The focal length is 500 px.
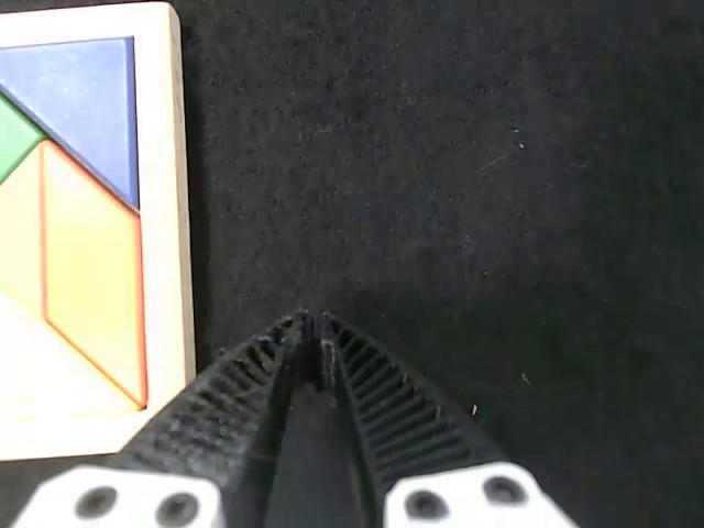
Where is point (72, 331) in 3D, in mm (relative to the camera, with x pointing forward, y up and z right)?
(132, -20, -72)

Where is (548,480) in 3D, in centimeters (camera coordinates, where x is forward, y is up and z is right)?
(13.2, -5.9, 5.3)

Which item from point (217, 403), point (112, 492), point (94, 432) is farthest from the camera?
point (94, 432)

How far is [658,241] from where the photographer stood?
136mm

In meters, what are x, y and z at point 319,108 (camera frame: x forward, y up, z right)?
(0.141, 0.042, -0.007)

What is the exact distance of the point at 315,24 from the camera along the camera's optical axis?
5.65 inches

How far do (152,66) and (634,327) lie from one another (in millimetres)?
148

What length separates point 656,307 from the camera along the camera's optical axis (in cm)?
13.5

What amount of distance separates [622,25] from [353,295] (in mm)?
107

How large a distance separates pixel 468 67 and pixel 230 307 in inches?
3.72

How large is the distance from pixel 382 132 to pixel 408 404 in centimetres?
7.7

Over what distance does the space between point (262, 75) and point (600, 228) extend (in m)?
0.10

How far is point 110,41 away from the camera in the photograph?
13.8cm

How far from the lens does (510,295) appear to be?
13.6 cm

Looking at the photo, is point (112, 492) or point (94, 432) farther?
point (94, 432)

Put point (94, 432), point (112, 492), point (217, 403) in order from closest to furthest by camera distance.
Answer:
point (112, 492), point (217, 403), point (94, 432)

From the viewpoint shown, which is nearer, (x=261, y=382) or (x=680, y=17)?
(x=261, y=382)

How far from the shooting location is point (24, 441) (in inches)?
5.17

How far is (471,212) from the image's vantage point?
5.43 inches

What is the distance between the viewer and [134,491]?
0.07 m

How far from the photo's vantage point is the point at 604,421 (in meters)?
0.13

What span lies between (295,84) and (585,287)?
98 mm

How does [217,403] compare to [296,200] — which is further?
[296,200]
